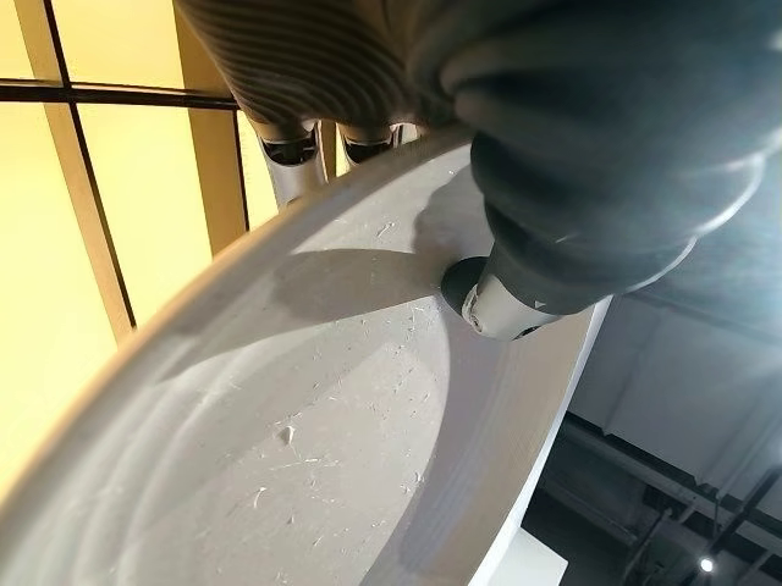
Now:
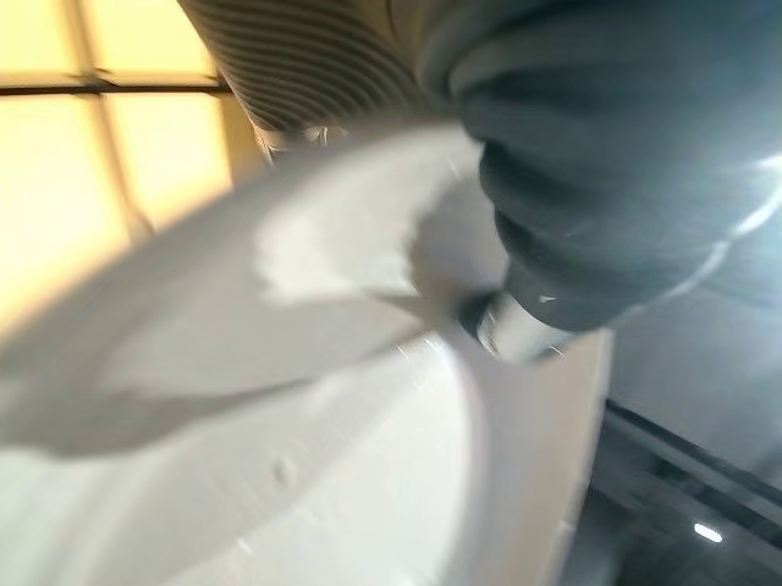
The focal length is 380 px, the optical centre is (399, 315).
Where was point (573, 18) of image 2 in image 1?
on the gripper
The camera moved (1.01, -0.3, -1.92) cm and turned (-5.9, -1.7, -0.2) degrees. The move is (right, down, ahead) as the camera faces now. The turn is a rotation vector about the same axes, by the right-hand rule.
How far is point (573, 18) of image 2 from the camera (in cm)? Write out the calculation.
In image 1: it moves with the camera, so can't triangulate
Depth by eye ≈ 7.2 cm
